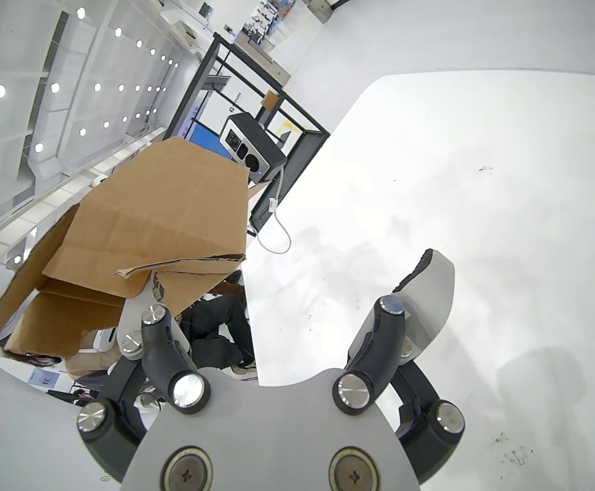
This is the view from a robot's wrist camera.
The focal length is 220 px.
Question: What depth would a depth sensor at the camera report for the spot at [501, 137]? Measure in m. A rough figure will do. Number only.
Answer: 0.2

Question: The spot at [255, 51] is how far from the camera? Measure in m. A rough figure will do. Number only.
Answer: 3.3

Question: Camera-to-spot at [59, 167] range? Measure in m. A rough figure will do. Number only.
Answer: 4.6

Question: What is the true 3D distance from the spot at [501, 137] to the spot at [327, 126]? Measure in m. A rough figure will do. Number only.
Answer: 1.9

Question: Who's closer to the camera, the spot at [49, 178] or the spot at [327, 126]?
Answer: spot at [327, 126]

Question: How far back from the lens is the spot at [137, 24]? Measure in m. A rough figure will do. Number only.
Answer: 4.2

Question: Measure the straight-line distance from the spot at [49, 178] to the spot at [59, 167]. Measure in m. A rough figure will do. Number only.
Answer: 0.4

